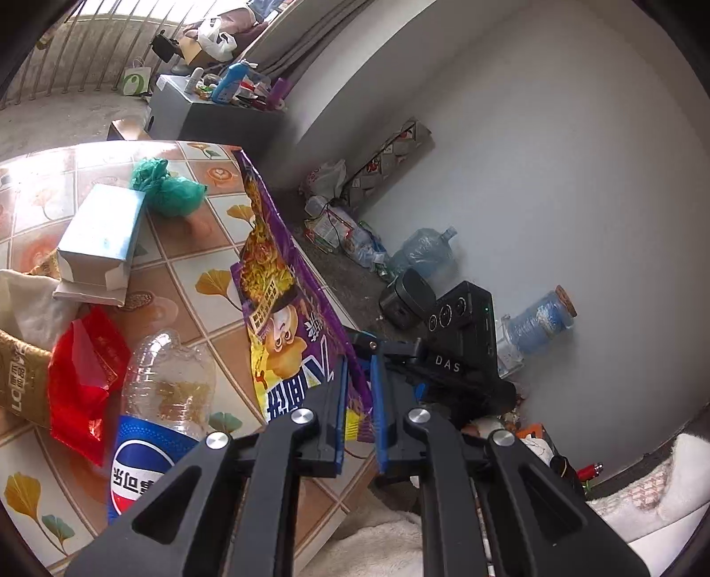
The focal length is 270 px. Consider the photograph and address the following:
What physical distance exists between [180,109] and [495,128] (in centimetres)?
159.6

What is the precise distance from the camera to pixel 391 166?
1487 mm

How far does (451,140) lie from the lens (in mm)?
1373

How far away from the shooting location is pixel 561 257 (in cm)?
128.4

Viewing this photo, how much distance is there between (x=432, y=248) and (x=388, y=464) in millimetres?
1466

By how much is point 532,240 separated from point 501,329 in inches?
22.32

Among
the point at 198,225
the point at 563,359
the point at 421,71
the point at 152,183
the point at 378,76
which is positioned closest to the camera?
the point at 152,183

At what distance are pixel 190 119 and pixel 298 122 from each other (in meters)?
0.621

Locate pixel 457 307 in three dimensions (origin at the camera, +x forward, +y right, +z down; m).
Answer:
(0.241, 0.095, 0.008)

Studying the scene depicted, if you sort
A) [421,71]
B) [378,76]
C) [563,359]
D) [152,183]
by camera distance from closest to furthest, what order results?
[152,183] → [378,76] → [421,71] → [563,359]

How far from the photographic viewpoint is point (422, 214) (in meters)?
1.618

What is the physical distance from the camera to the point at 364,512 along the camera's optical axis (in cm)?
24.3

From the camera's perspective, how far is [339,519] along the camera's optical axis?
0.197m

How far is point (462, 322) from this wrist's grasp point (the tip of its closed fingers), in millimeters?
139

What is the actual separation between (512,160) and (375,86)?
87.7 cm

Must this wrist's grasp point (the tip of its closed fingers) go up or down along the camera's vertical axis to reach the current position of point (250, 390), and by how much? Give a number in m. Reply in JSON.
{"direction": "down", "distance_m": 0.051}

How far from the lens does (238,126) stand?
0.912 metres

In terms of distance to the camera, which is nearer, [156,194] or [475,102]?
[156,194]

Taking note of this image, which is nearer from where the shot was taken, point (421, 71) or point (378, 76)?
point (378, 76)

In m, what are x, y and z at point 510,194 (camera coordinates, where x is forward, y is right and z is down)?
(1.327, 0.909, -0.613)

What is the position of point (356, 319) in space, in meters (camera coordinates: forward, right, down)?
(1.206, 0.006, 0.090)

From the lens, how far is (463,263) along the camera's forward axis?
1596 mm

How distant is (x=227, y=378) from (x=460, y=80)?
188.0 centimetres

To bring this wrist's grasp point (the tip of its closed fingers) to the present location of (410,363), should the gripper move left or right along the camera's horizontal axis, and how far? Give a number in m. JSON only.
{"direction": "right", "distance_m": 0.037}

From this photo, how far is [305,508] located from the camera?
0.188 meters

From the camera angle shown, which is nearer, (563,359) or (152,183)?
(152,183)

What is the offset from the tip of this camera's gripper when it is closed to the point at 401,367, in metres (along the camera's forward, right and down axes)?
(0.053, 0.033, 0.013)
